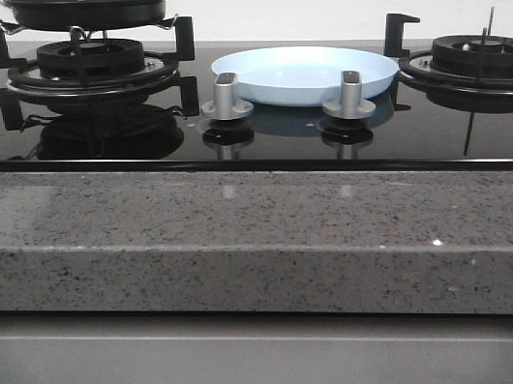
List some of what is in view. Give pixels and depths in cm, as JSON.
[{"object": "black frying pan", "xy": [68, 10], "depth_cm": 43.8}, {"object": "black glass cooktop", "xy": [412, 128], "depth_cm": 83.5}, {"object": "wire pan stand", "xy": [5, 27], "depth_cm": 50.3}]
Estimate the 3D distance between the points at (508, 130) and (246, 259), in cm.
74.2
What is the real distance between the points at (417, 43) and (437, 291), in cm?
62.3
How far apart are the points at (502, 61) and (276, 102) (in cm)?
23.5
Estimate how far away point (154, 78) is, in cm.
49.2
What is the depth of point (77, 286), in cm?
24.5
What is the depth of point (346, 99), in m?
0.346
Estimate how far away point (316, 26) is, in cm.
77.8
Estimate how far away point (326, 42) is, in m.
0.783
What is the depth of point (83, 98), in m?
0.456
